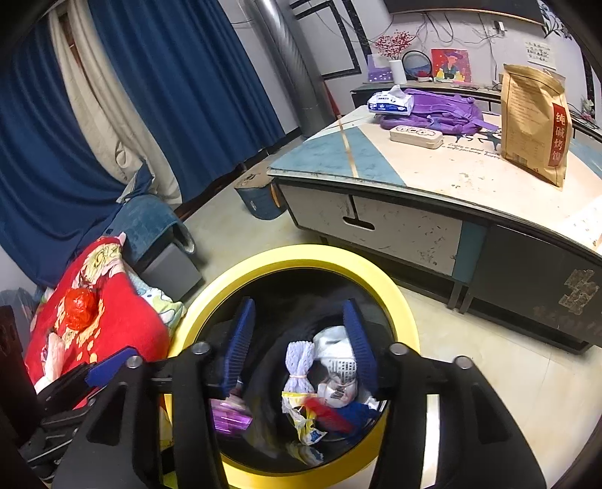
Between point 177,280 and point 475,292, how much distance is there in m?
1.19

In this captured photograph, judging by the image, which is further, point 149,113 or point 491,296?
point 149,113

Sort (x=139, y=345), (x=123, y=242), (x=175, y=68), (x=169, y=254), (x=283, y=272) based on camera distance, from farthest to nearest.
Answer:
1. (x=175, y=68)
2. (x=169, y=254)
3. (x=123, y=242)
4. (x=283, y=272)
5. (x=139, y=345)

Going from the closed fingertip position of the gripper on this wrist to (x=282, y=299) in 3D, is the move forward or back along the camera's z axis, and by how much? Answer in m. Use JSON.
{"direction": "forward", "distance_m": 0.178}

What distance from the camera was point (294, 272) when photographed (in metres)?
0.29

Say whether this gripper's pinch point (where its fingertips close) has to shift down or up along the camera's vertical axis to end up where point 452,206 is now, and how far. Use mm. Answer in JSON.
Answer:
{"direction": "up", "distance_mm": 116}

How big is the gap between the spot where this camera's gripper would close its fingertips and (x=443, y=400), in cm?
9.0

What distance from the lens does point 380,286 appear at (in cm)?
20.8

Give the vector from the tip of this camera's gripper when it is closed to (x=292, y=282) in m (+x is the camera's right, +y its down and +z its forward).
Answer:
(-0.010, 0.009, 0.167)

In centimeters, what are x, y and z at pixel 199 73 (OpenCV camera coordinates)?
(-83.6, -144.9, 138.4)

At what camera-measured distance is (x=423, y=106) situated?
1.984 feet

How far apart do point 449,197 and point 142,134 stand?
1899mm

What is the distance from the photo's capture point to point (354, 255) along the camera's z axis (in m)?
0.24

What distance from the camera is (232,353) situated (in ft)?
0.27

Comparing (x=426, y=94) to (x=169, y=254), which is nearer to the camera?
(x=426, y=94)

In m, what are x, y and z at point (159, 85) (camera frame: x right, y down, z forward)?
(-1.091, -1.260, 1.221)

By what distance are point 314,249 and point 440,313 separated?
0.58m

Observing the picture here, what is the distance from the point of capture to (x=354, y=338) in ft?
0.34

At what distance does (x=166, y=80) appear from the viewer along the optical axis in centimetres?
123.5

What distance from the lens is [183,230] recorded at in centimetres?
99.9

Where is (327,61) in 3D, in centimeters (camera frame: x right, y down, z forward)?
(26.5, -177.7, 166.5)

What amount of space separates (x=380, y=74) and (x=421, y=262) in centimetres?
170.9

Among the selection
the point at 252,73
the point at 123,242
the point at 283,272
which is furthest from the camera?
the point at 252,73

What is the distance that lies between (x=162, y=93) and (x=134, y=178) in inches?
28.53

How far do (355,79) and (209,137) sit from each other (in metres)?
1.43

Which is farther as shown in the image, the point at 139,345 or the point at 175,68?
the point at 175,68

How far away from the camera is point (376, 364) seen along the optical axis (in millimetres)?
74
